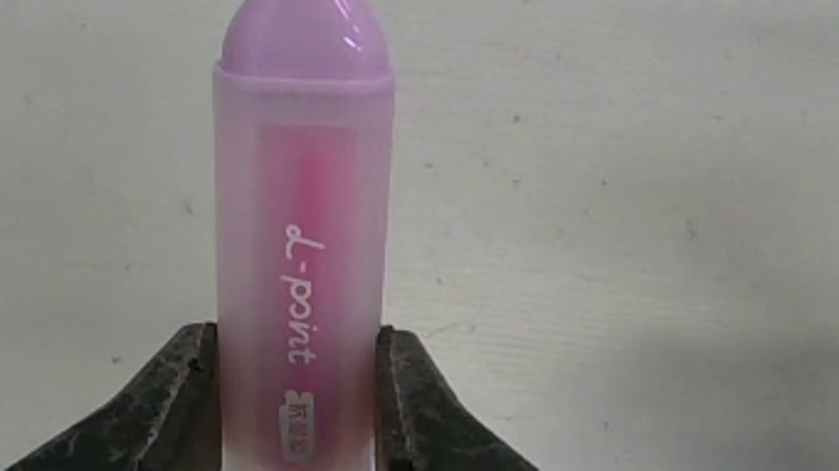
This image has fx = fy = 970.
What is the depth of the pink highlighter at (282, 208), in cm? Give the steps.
Real size ≈ 2.3 cm
Endpoints: (218, 208), (386, 208)
Apparent size = 386 − 218 = 168 px
Depth = focal length × real size ÷ apparent size = 970 × 2.3 ÷ 168 = 13.3 cm
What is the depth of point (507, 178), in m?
0.320
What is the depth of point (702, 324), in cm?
31.8
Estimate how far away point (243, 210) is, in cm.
13.1
